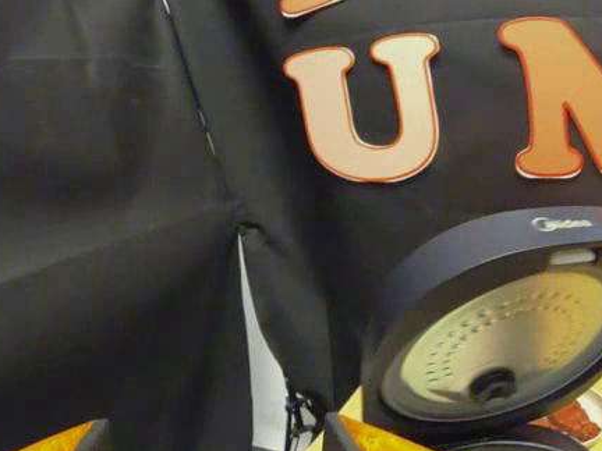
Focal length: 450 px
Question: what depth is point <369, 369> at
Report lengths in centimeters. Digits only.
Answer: 28.2

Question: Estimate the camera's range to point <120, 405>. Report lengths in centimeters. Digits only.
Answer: 75.9

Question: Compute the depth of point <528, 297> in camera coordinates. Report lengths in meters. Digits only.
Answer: 0.269

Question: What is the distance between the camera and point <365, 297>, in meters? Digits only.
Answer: 1.006

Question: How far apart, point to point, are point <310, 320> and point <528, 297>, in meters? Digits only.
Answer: 0.902

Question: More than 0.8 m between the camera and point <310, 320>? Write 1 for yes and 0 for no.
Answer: 1

